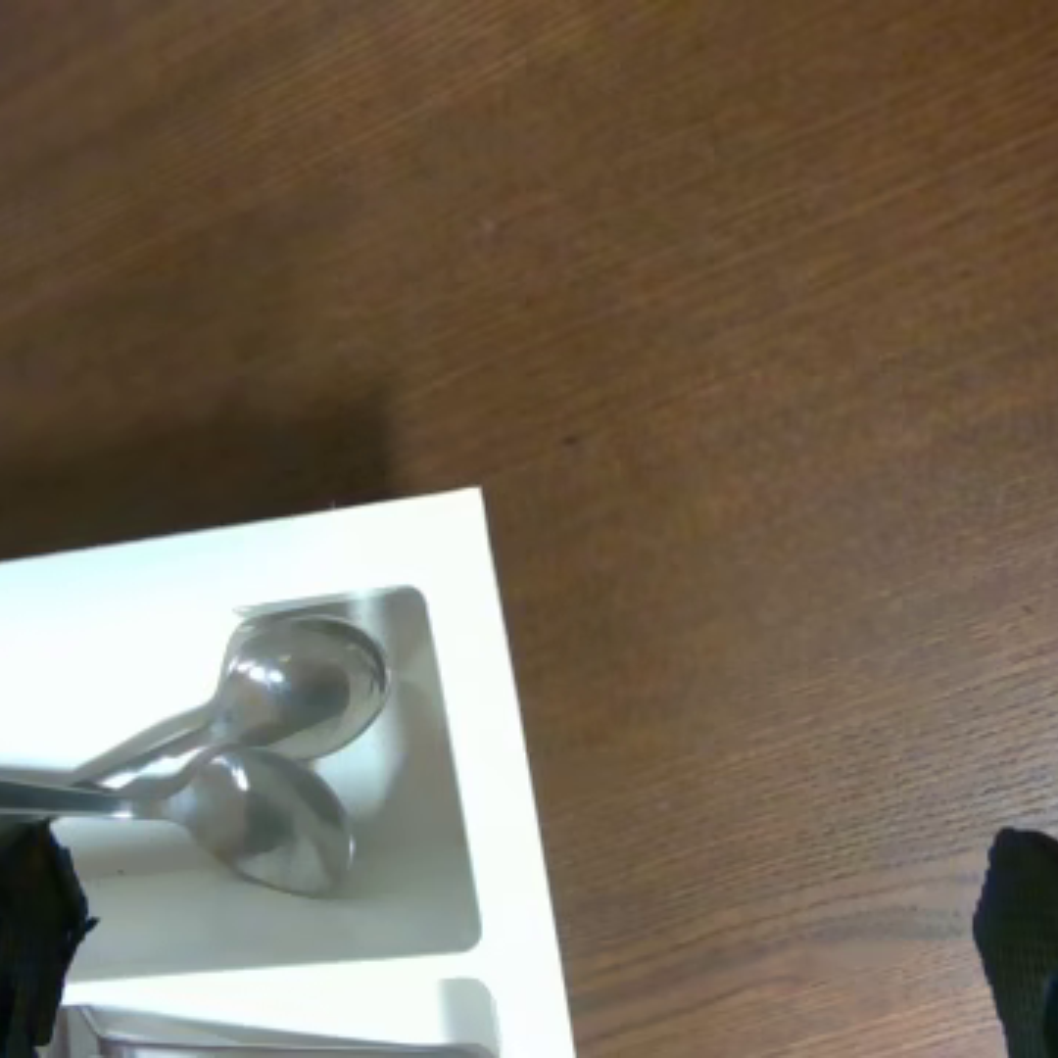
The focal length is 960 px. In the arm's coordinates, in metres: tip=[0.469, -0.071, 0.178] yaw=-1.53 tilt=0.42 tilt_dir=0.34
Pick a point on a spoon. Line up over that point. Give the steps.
Spoon: at (254, 806)
Where the gripper would land: (603, 630)
Error right in the image: about -0.099 m
Error up in the image: about -0.051 m
Image right, in the arm's axes = (cos(yaw), sin(yaw)) = (cos(-1.53), sin(-1.53)) = (0.041, -0.999)
Image up, in the arm's axes = (-sin(yaw), cos(yaw)) = (0.999, 0.041)
Move = error right * image right + error up * image up = -0.099 * (0.041, -0.999) + (-0.051) * (0.999, 0.041) = (-0.055, 0.097) m
New position = tip + move = (0.469, -0.071) + (-0.055, 0.097) = (0.414, 0.026) m
Length of the move = sqrt((-0.055)^2 + 0.097^2) = 0.112 m
Lined up to begin with (within 0.02 m)? 0.112 >= 0.02, so no
